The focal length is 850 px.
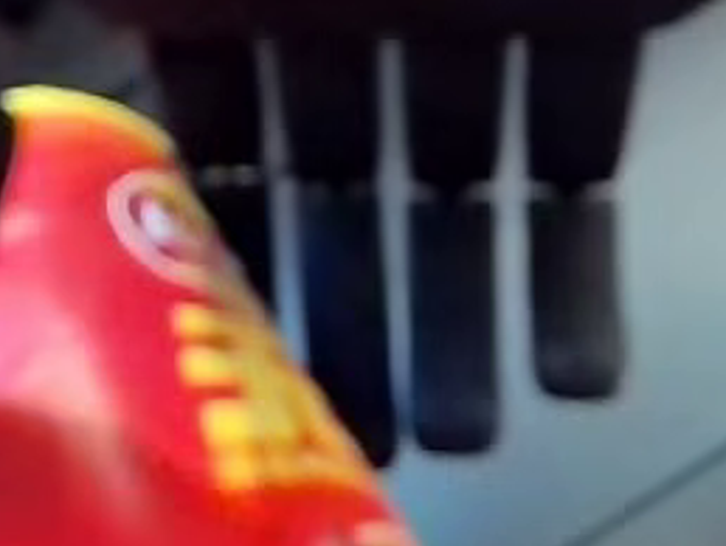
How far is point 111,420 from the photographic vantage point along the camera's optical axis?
82 millimetres

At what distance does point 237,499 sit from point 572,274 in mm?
62

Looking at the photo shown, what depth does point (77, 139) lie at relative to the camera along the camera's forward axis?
107 millimetres

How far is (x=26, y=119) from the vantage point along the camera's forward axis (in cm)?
10.8

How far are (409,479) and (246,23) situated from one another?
224mm

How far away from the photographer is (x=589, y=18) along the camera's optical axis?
0.238ft

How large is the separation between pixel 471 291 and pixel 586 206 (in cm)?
2.1

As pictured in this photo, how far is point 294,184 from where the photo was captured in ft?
0.390

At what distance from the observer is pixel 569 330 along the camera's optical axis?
11.9cm

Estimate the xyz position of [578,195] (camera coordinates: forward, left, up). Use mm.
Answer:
(119, -31, 11)

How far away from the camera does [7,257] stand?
0.302 feet

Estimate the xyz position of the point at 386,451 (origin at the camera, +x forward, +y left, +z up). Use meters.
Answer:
(0.121, -0.004, -0.025)

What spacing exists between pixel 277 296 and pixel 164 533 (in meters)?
0.049

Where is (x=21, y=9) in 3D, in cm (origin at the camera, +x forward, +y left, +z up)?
(6.7, 2.7, 2.1)

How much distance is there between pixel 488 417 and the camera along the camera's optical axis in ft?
0.395

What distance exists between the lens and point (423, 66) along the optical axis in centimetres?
10.1
